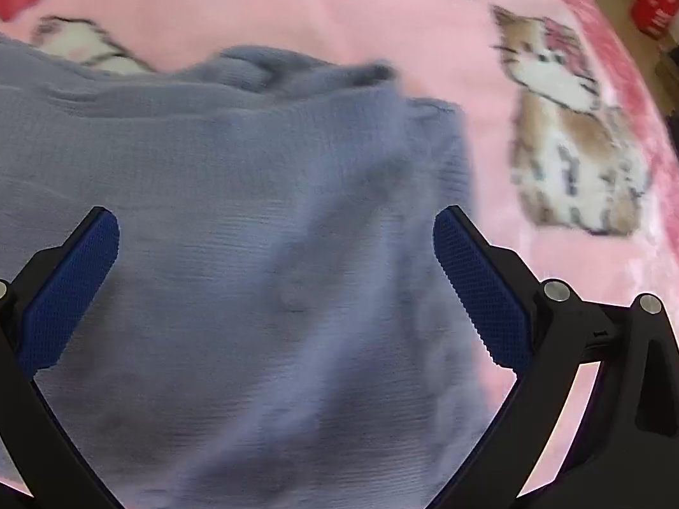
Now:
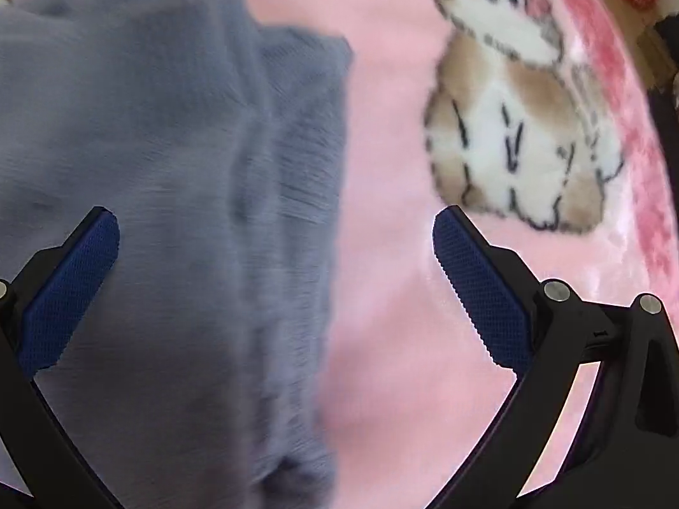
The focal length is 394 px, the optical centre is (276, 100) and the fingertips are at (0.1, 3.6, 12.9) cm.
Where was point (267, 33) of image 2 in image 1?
[416, 105]
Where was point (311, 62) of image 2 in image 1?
[448, 126]
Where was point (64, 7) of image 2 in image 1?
[247, 83]
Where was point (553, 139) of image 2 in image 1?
[598, 168]
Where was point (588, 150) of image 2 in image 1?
[623, 173]
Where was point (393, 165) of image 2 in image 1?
[496, 196]
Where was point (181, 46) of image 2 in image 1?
[369, 120]
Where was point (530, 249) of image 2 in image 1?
[591, 249]
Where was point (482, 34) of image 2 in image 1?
[540, 90]
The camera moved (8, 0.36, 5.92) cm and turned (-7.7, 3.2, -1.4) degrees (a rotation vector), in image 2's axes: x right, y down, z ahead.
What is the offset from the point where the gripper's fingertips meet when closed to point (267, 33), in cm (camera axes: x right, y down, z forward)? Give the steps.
Same point in image 1: (416, 105)
Lens distortion: small
Corrected for the turn = (416, 105) rotated by (7.7, -3.2, 1.4) degrees = (393, 55)
Parallax in x = 393 - 267 = 126 px
Pixels from centre = 393 - 276 = 117 px
Depth = (focal length · move right - pixels from centre · move ahead) / parallax = (394 · 8 - 117 · 5.92) / 126 = (3152 - 692.64) / 126 = 2459.36 / 126 = 19.5 cm
Right of the camera = (x - centre x) · depth / focal length = (267 - 276) · 19.5 / 394 = -0.4 cm
Down from the camera = (y - centre y) · depth / focal length = (33 - 100) · 19.5 / 394 = -3.3 cm
Offset = (right, down, depth) - fingertips = (-0.4, -3.3, 19.5) - (0.1, 3.6, 12.9) = (-0.5, -6.9, 6.6) cm
Would closing now pinch that exact spot? no
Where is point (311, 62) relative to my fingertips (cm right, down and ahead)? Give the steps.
Same point in image 1: (448, 126)
Lens distortion: too large to triangulate
Depth ≈ 19.7 cm
Right of the camera = (x - centre x) · depth / focal length = (311 - 276) · 19.7 / 394 = 1.8 cm
Down from the camera = (y - centre y) · depth / focal length = (62 - 100) · 19.7 / 394 = -1.9 cm
Offset = (right, down, depth) - fingertips = (1.8, -1.9, 19.7) - (0.1, 3.6, 12.9) = (1.7, -5.5, 6.8) cm
Would closing now pinch that exact spot? no
